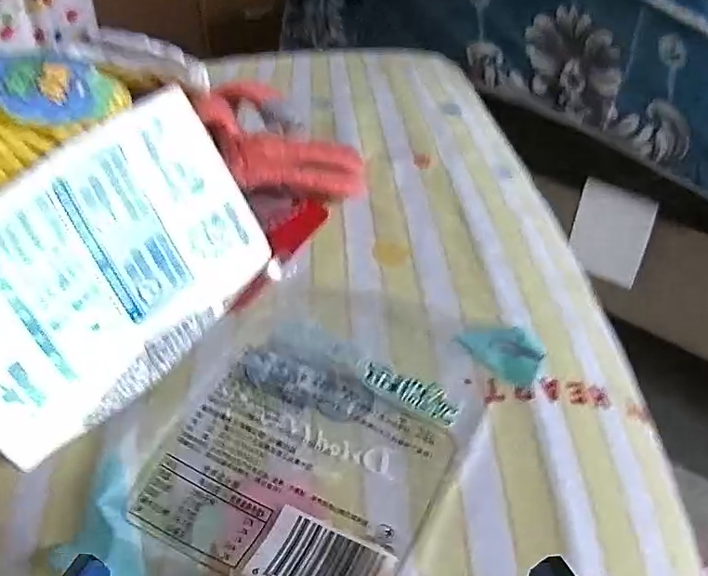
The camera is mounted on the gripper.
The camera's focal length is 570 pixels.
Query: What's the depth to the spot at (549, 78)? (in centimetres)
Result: 49.9
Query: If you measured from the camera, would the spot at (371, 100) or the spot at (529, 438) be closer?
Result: spot at (529, 438)
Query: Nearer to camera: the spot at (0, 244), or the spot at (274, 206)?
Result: spot at (0, 244)
